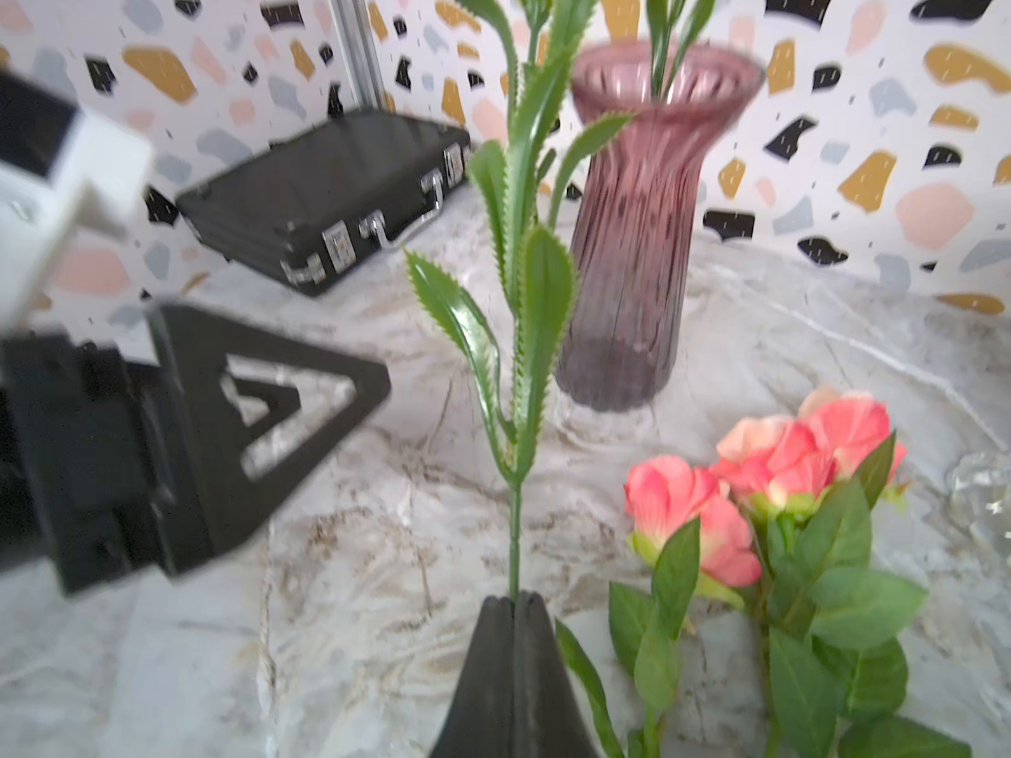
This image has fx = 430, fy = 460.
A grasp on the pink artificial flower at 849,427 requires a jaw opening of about 2.0 inches.
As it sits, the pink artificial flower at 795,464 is 2.2 inches tall.
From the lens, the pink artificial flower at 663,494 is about 10.3 inches away.
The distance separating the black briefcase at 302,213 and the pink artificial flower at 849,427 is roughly 19.4 inches.
